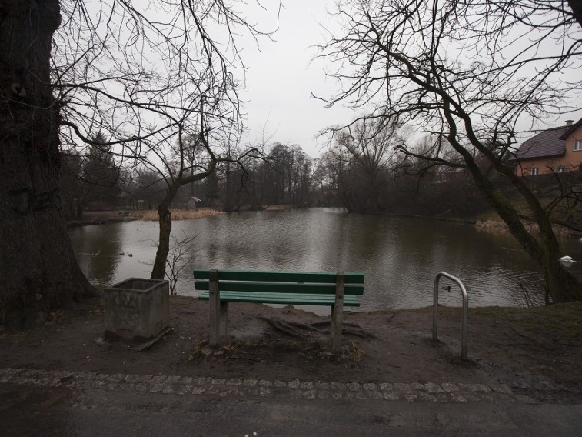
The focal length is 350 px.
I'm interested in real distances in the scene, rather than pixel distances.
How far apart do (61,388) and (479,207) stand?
38.9 metres

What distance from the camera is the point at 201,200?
58.4 metres

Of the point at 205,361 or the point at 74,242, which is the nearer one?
the point at 205,361

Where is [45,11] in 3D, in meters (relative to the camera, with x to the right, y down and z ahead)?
(-3.05, -2.56, 4.25)

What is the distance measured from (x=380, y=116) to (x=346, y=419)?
5.80m

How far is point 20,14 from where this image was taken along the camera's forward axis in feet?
13.1

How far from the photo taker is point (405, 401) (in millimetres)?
2795

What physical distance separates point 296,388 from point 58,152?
13.9ft

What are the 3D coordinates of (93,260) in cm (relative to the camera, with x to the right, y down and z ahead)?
(-845, 179, 1472)

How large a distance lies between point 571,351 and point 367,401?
8.52 feet

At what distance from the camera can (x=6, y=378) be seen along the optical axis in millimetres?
3054

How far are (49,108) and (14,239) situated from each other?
5.24 ft

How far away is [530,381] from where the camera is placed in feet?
10.4

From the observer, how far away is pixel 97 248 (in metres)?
17.6

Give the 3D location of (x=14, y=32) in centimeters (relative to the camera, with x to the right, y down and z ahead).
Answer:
(-326, -219, 403)

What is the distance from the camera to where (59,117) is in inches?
176

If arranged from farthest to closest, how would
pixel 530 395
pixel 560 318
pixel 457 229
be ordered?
pixel 457 229 → pixel 560 318 → pixel 530 395

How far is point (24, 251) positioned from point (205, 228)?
23.3m

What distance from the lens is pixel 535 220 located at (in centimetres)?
726

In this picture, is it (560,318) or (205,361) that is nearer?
(205,361)

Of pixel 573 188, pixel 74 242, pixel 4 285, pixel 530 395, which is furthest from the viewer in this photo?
pixel 74 242

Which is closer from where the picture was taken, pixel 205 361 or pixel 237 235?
pixel 205 361

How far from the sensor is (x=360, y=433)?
2410 millimetres
